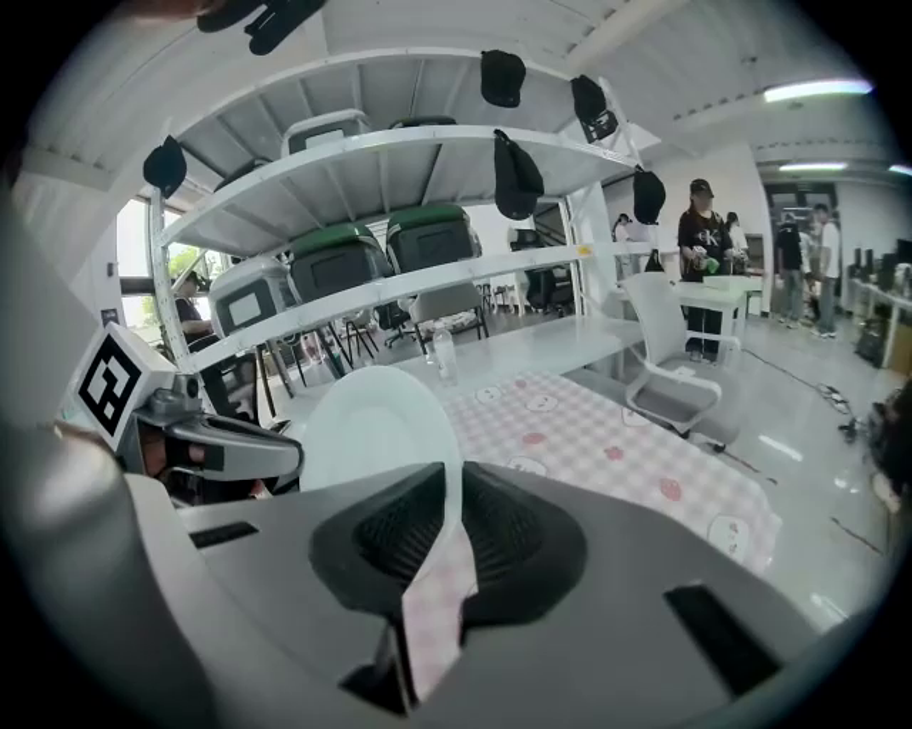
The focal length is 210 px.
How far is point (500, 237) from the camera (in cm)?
328.9
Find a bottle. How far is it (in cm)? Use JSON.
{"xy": [445, 350], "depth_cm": 68.2}
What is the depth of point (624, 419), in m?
0.369
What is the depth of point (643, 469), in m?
0.258
